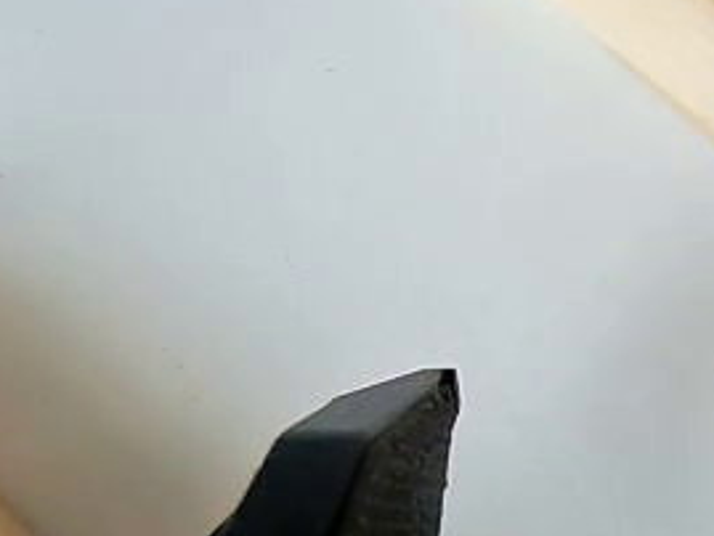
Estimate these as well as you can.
How much distance separates the camera from point (656, 176)? Report lengths in cm. Answer in JSON. Answer: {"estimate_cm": 13.7}
Camera-to-point (99, 409) range? Report lengths in cm. Answer in JSON. Answer: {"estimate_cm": 13.9}
How far from the camera would you say point (444, 417) is? Report lengths in cm. Answer in JSON. Answer: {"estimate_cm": 9.4}
Kindly provide the distance between point (388, 202) and point (418, 205). Report lengths in cm. Answer in JSON. Answer: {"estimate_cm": 0.5}
